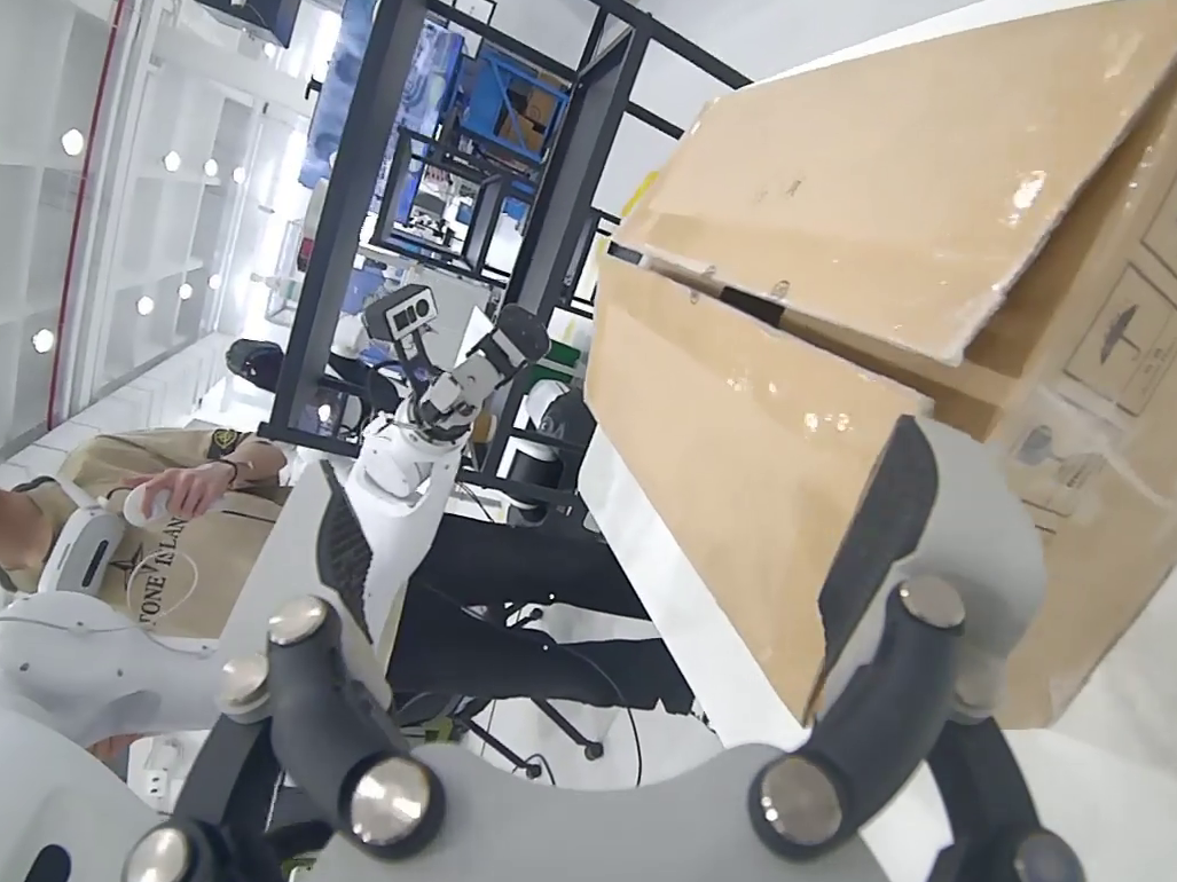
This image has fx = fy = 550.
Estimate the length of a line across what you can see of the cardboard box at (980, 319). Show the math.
Physical span ≈ 27.8 cm
Edges: (820, 69), (1154, 591)
Span in pixels = √((1154 − 820)² + (591 − 69)²) = 620 px
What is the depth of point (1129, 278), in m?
0.141
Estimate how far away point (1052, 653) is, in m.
0.213
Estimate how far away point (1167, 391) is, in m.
0.166
